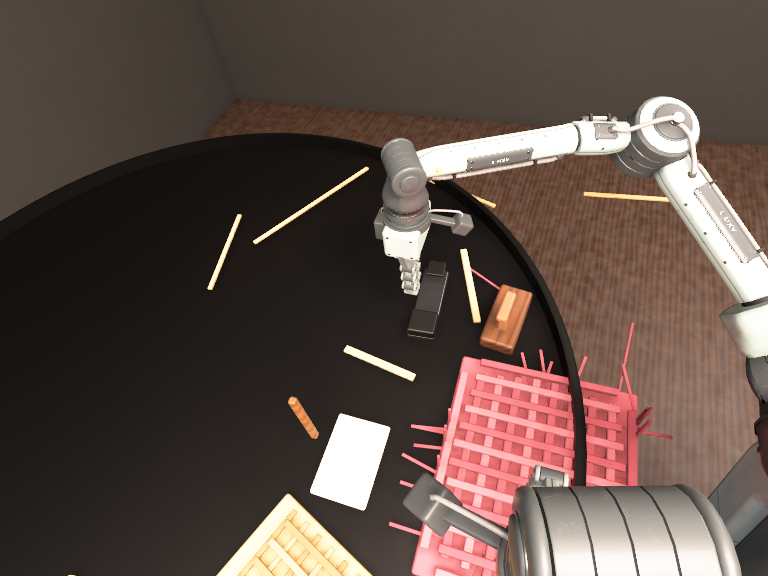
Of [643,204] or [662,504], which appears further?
[643,204]

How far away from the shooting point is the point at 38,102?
5.811 ft

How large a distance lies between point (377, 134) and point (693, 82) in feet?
4.845

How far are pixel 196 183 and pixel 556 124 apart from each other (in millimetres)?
1895

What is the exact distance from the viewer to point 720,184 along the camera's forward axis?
2.014 m

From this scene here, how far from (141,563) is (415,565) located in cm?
39.7

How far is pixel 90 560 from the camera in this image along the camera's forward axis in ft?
2.215

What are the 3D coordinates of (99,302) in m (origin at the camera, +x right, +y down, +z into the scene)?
(-0.605, 0.031, 0.977)

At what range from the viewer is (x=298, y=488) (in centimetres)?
70.6

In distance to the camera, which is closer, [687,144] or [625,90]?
[687,144]

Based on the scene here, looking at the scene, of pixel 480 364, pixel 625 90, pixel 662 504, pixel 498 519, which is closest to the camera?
pixel 662 504

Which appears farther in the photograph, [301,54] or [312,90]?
[312,90]

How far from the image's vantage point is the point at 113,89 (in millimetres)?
2065

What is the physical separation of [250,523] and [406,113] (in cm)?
234.4

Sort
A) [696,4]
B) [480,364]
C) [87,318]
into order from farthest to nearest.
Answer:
[696,4] > [87,318] > [480,364]

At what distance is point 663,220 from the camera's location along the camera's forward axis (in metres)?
1.925

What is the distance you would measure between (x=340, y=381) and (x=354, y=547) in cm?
25.9

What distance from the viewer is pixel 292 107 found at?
2752 millimetres

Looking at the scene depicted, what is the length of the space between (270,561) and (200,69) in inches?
103.67

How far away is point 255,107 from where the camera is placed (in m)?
2.796

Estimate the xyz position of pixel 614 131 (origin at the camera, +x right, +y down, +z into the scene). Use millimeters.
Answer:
(296, -201, 589)

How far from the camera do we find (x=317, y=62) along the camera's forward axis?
2.503 metres

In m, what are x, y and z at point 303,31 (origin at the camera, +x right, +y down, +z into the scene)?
(-0.418, -1.333, 2.387)
